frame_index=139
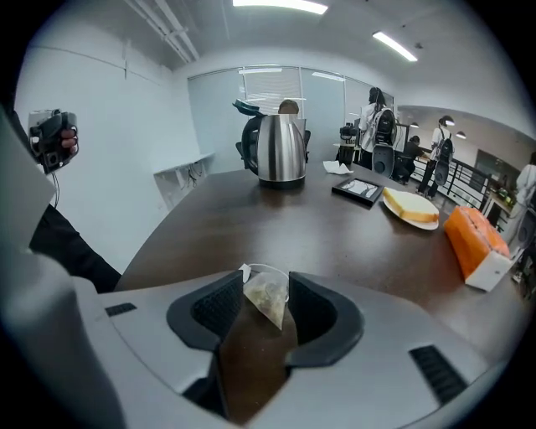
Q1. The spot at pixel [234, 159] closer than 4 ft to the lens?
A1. No

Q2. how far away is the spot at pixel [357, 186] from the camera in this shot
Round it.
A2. 1 ft

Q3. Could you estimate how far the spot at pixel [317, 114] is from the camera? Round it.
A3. 7 ft

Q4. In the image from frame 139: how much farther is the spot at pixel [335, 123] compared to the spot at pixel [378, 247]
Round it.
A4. 7 ft

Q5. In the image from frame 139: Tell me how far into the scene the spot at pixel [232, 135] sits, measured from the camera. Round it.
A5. 7 ft

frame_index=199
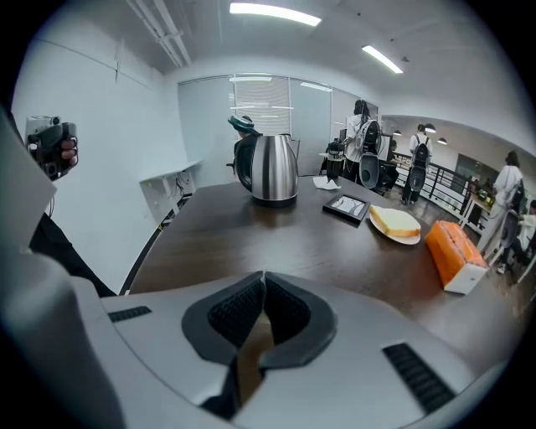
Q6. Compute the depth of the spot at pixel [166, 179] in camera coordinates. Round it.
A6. 5 ft

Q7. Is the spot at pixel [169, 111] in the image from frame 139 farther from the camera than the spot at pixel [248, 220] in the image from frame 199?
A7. Yes

